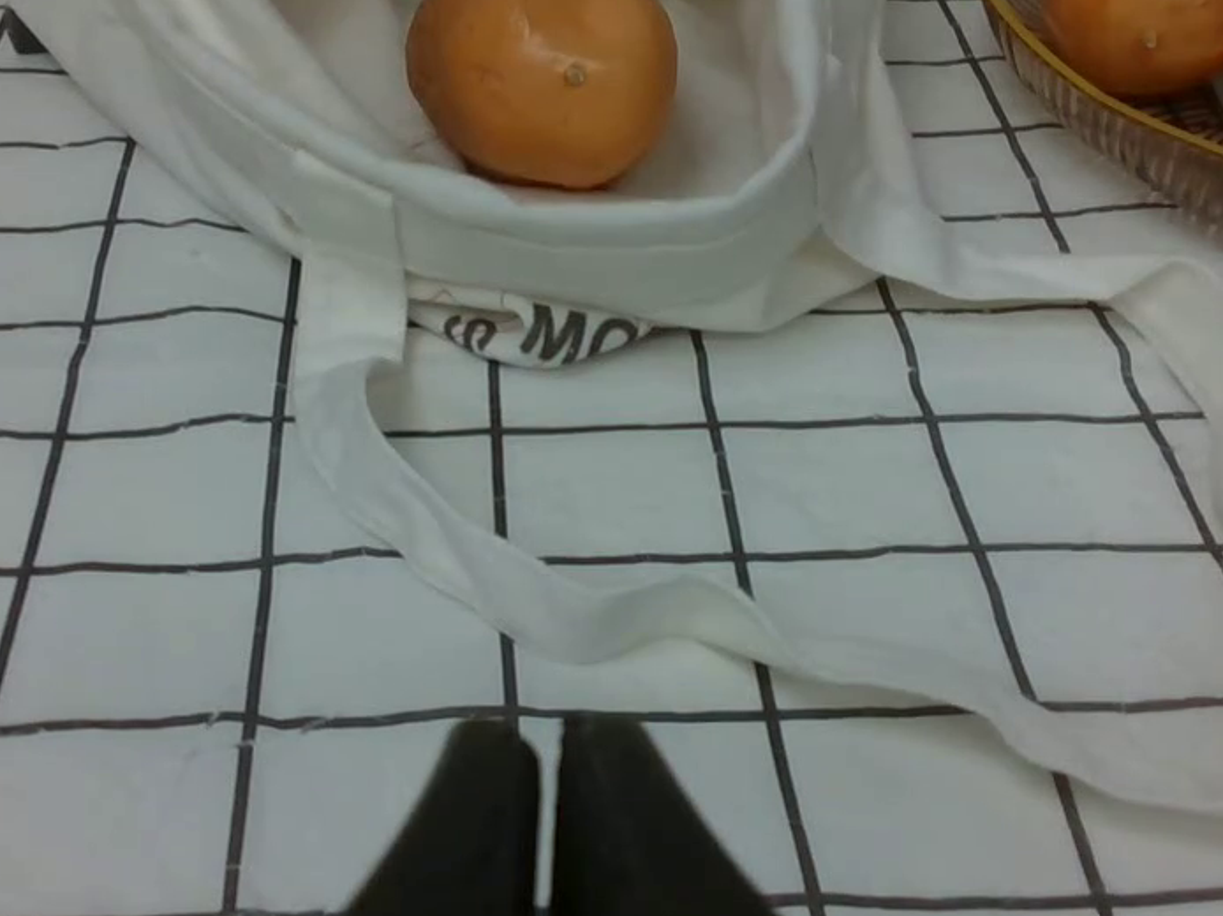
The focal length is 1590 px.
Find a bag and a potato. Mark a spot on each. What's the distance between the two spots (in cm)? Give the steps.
Bag: at (596, 226), depth ≈ 32.7 cm
Potato: at (541, 57), depth ≈ 36.4 cm
Offset across the image ≈ 4.5 cm
Depth offset = 36.4 − 32.7 = 3.7 cm
Total distance = √(offset across the image² + depth offset²) = √(4.5² + 3.7²) = 5.8 cm
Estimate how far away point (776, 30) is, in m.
0.355
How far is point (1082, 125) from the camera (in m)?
0.401
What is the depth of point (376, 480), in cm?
32.5
